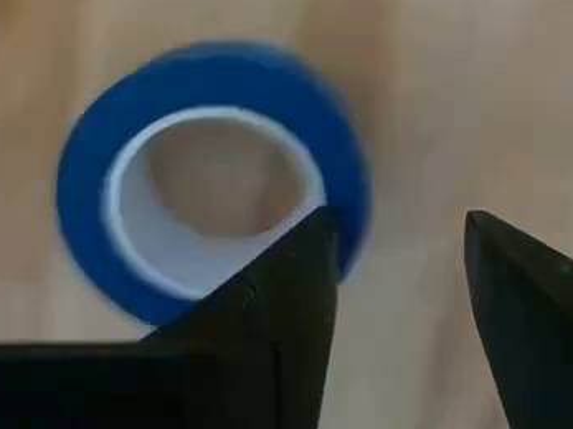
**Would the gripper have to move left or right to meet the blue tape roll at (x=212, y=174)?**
left

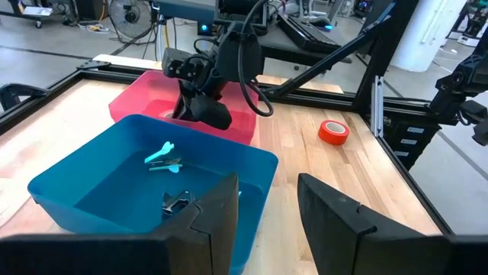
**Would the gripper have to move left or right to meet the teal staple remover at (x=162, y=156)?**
left

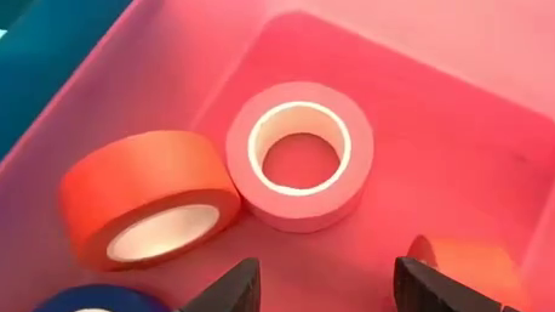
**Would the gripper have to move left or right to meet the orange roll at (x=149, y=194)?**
left

